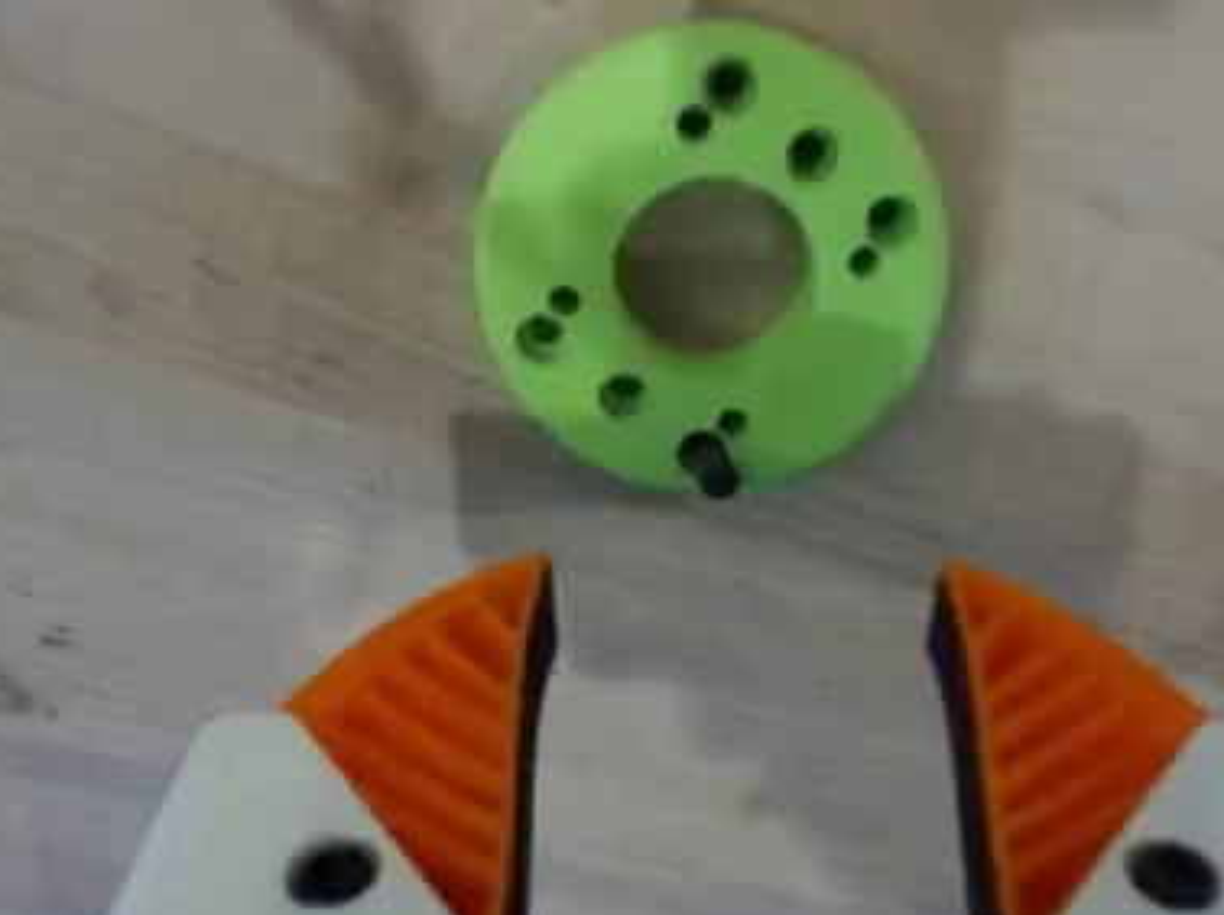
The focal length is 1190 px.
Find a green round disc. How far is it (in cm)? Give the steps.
Position in the image: (712, 98)
Edge pixels: (544, 424), (877, 91)
Apparent span = √((877 − 544)² + (424 − 91)²) = 471 px
Actual span ≈ 8.8 cm
Depth = focal length × actual span ÷ apparent span = 1190 × 8.8 ÷ 471 = 22.2 cm
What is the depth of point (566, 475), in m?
0.260
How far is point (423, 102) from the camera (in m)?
0.226
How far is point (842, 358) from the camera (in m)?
0.232
